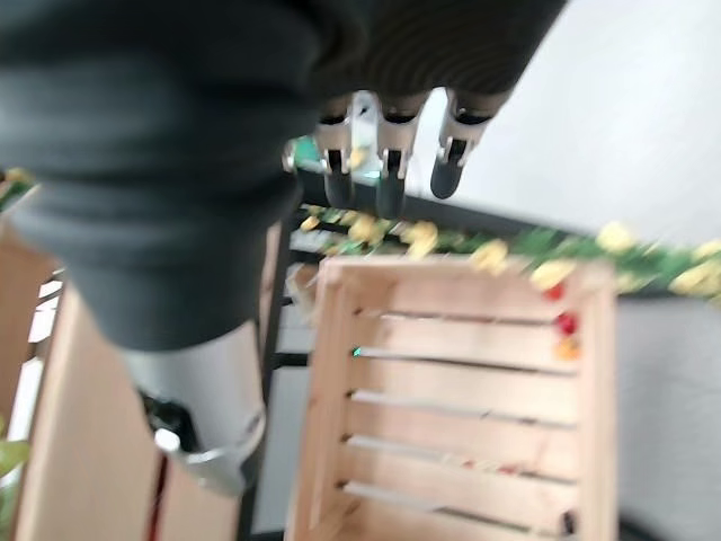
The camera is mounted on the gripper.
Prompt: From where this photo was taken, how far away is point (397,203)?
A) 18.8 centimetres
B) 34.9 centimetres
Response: A

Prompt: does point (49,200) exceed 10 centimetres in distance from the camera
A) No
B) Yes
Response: A

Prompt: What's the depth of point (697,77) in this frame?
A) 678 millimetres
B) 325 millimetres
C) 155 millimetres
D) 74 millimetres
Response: A

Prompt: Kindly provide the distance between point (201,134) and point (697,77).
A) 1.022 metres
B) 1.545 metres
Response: A

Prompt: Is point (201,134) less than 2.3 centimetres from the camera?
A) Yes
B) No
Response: B

